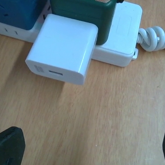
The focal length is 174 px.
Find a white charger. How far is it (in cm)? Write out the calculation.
Position in the image: (64, 51)
Edge pixels: (53, 78), (69, 18)
Apparent size = sqrt((69 - 53)**2 + (78 - 18)**2) = 62 px
Real size ~ 5.5 cm
Distance from the camera = focal length * real size / apparent size = 174 * 5.5 / 62 = 15.4 cm
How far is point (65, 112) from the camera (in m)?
0.189
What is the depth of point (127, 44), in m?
0.193
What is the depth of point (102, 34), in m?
0.169
